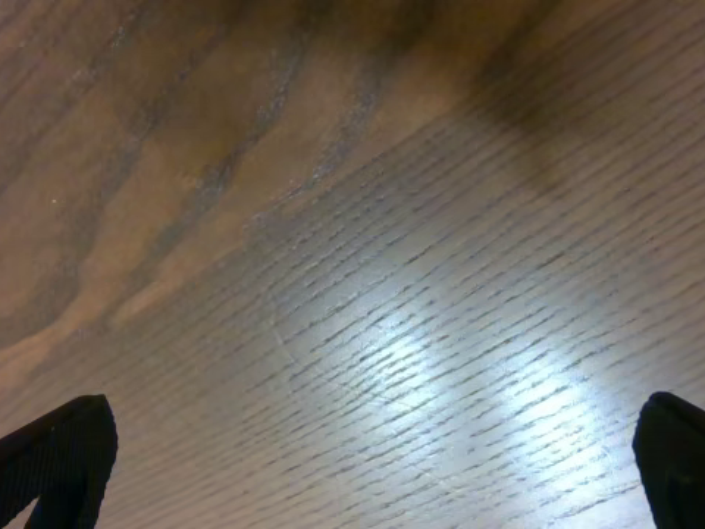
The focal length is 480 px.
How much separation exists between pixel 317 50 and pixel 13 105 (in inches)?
3.71

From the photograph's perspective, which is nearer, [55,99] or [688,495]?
[688,495]

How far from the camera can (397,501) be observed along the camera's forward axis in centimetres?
17.9

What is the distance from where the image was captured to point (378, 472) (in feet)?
0.574

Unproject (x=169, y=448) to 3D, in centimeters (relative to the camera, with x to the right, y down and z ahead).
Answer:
(-7.0, 7.1, 18.8)

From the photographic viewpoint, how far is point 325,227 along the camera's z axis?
0.471ft

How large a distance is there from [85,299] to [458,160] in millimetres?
133

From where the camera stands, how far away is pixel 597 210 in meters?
0.128

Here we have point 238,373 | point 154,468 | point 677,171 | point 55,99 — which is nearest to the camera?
point 677,171

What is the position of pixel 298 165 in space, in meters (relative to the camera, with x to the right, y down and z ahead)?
(-0.015, -0.029, 0.138)

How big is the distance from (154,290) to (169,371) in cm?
3.2

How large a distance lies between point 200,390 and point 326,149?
0.325 ft

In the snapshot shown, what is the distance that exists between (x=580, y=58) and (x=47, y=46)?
0.476 ft

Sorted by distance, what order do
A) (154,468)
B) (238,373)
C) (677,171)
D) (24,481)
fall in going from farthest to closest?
(154,468)
(238,373)
(677,171)
(24,481)

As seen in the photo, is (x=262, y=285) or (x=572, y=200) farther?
(x=262, y=285)

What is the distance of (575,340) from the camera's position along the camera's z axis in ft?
0.469

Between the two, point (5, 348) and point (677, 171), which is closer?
point (677, 171)

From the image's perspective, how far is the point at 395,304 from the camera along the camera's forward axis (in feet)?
0.489

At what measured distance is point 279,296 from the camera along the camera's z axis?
0.508 feet

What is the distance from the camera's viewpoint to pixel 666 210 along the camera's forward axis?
12.5 cm

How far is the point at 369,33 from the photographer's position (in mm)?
122

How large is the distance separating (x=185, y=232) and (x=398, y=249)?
6.7 centimetres

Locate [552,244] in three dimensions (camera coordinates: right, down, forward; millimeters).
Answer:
(58, -6, 134)
